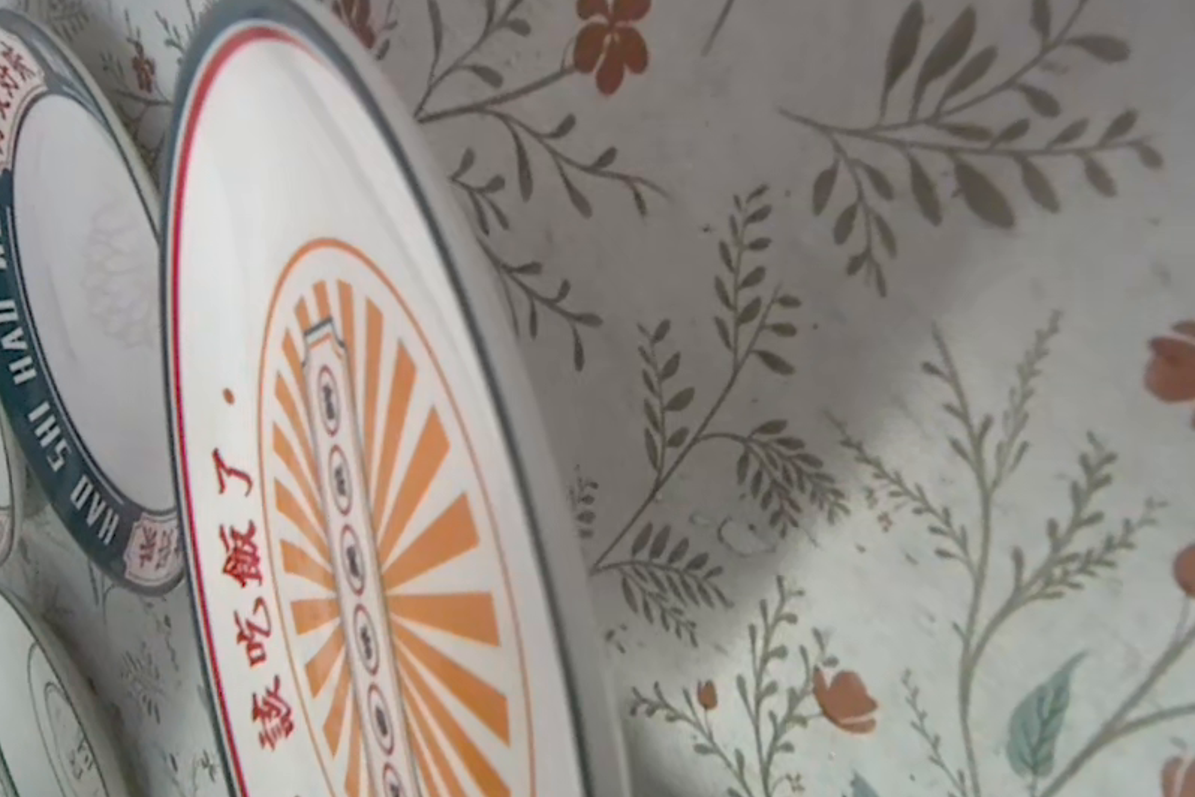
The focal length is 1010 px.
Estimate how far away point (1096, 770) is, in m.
0.153
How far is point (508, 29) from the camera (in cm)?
19.8
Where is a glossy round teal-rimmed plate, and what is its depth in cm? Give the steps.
Location: (50, 180)
Endpoints: (24, 19), (117, 577)
Span in the image = sqrt((117 - 24)^2 + (577 - 19)^2) = 566 px
Actual span: about 18.2 cm
Distance = focal length * actual span / span in the image = 1010 * 18.2 / 566 = 32.5 cm
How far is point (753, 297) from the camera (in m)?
0.174
